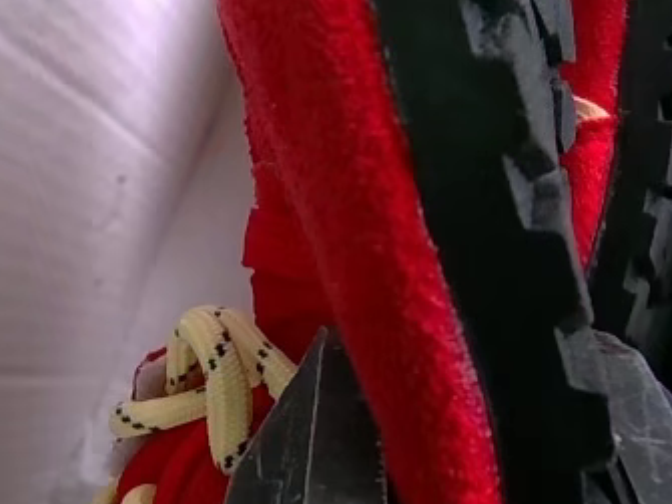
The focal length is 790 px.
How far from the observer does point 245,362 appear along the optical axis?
109mm

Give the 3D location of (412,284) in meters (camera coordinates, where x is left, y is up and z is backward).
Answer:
(-0.006, -0.002, -0.060)

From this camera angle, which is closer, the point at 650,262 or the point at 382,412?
the point at 382,412

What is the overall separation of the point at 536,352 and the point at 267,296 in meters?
0.057

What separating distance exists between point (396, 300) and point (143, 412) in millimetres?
65

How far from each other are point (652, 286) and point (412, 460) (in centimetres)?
5.6

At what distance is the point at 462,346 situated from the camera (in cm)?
6.1

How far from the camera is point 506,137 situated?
0.060 metres

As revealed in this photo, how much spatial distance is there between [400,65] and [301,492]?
34 millimetres

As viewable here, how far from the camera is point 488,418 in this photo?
6.2 centimetres

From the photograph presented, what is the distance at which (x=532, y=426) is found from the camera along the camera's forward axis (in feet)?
0.200

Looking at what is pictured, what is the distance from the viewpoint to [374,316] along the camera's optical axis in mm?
61

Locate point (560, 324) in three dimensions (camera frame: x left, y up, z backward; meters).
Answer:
(-0.017, -0.006, -0.060)

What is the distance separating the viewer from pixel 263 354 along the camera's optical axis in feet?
0.358

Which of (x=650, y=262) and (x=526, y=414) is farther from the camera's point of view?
(x=650, y=262)

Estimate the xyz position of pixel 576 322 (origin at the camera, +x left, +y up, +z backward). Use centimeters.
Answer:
(-1.9, -0.5, -6.0)

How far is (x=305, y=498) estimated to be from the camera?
6.1 centimetres

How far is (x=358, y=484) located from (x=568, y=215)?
0.088ft

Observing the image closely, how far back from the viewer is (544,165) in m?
0.060
